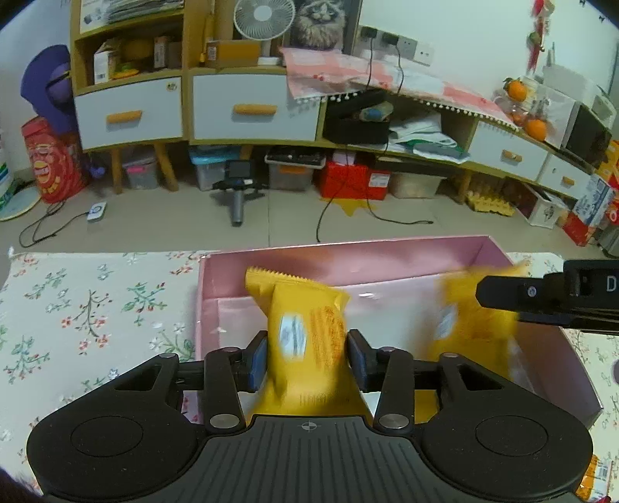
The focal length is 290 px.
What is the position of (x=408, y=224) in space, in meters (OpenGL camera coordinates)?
(0.324, 0.142, -0.913)

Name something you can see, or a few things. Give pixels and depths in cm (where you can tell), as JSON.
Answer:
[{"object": "orange wrapper", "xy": [594, 472]}, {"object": "pink box", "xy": [348, 252], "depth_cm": 21.2}, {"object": "yellow waffle-sandwich packet", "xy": [306, 333], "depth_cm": 14.6}, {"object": "floral tablecloth", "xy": [97, 310], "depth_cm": 18.3}]

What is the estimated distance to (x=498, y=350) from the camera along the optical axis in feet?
0.45

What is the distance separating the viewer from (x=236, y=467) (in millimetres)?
43

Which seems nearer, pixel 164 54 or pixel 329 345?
pixel 329 345

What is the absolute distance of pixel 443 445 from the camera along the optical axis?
1.80 inches

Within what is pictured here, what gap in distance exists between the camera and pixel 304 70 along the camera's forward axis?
65.3 centimetres

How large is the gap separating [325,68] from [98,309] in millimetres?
789

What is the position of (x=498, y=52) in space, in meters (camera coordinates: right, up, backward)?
(0.822, 0.940, -0.790)

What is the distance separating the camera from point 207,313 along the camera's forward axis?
0.16 meters

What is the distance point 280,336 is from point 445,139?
97.6cm

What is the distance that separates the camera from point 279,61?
697mm

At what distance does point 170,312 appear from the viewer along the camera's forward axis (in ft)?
0.64

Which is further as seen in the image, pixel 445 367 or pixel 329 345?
pixel 329 345

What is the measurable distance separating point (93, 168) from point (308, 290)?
3.286ft

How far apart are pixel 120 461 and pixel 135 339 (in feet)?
0.54

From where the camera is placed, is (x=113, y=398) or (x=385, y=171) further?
(x=385, y=171)

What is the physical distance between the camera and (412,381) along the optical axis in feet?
0.27
